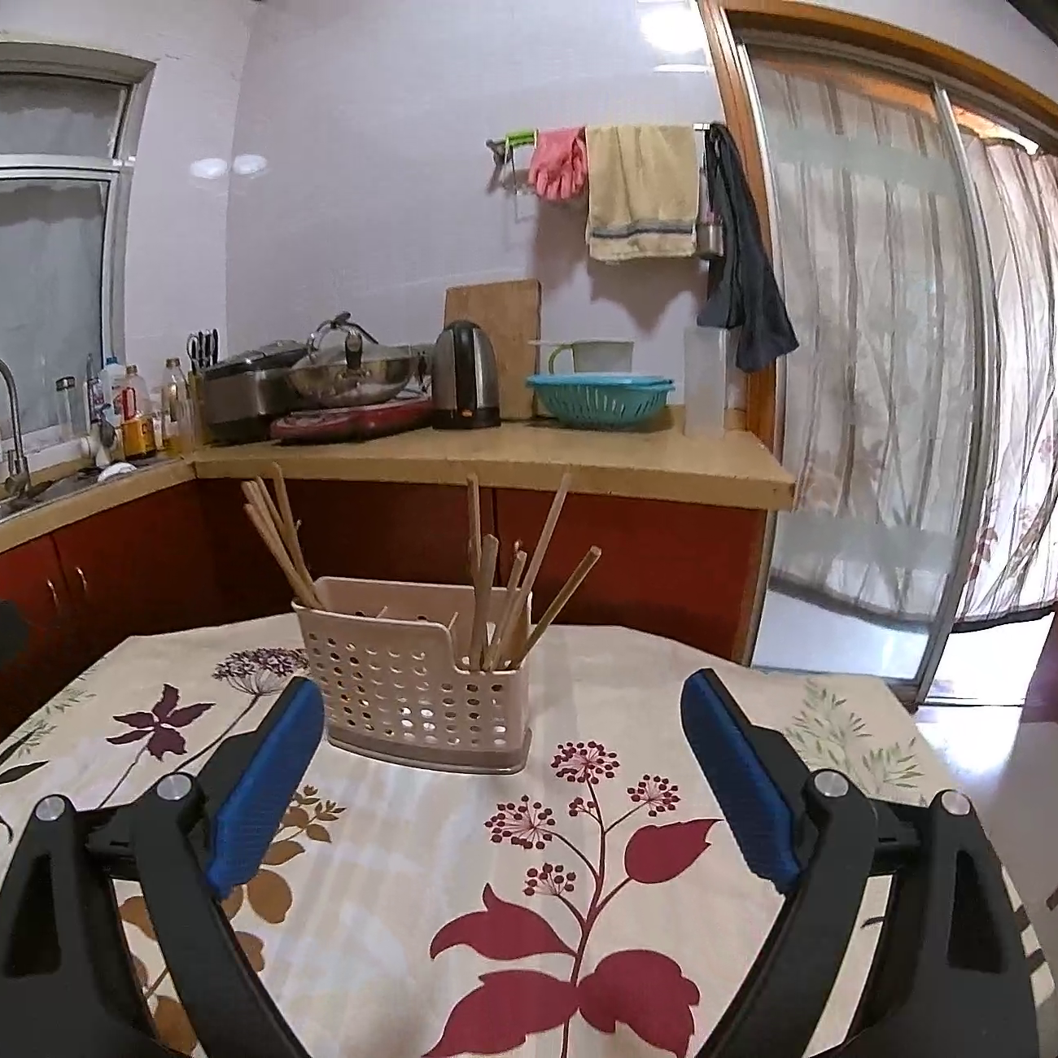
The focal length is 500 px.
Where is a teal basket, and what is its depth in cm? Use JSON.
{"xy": [597, 402], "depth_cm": 89.9}
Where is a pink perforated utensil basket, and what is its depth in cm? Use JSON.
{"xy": [384, 655], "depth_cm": 36.2}
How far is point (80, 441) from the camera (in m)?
1.021
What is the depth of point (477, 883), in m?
0.285
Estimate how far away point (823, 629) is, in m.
1.261
